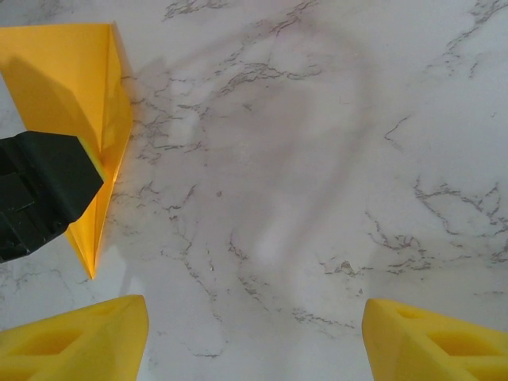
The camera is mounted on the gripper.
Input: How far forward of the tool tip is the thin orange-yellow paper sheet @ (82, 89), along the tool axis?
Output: ~19.1 centimetres
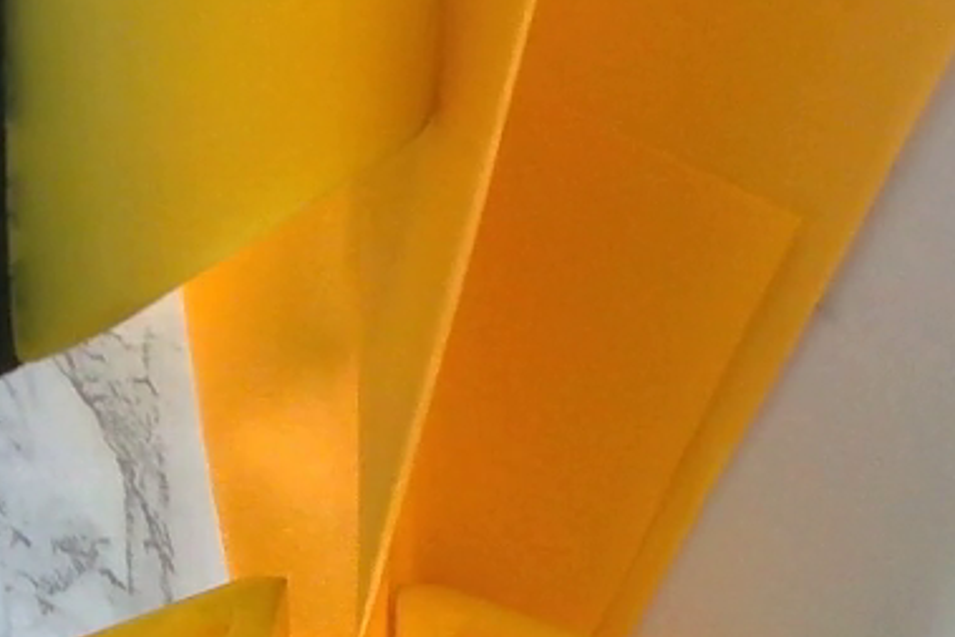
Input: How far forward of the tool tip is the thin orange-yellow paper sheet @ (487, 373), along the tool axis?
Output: ~0.8 centimetres
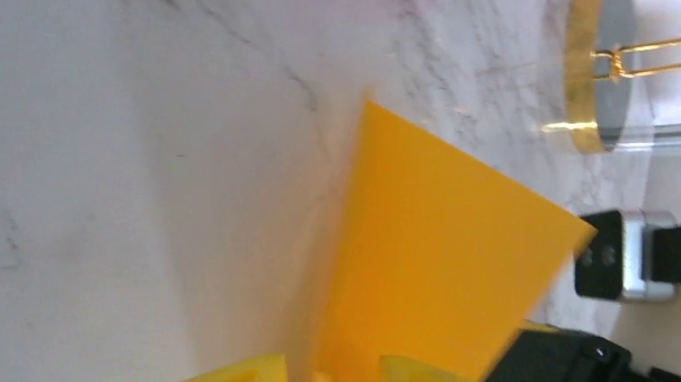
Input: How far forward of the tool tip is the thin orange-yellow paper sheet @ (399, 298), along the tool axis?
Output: ~4.9 centimetres
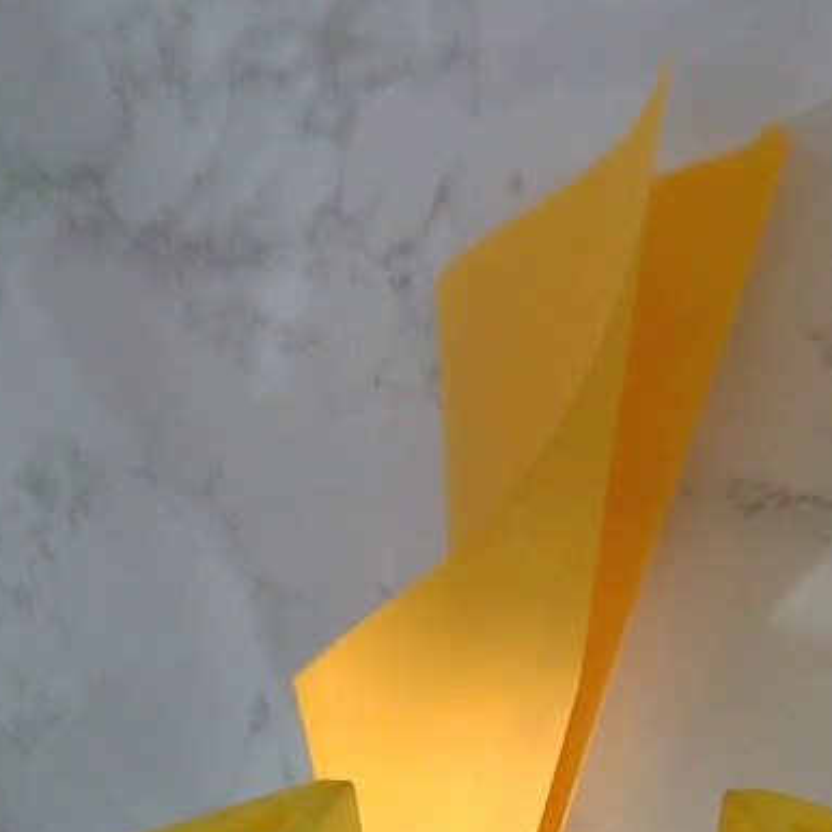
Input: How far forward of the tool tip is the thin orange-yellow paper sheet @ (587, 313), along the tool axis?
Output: ~8.9 centimetres
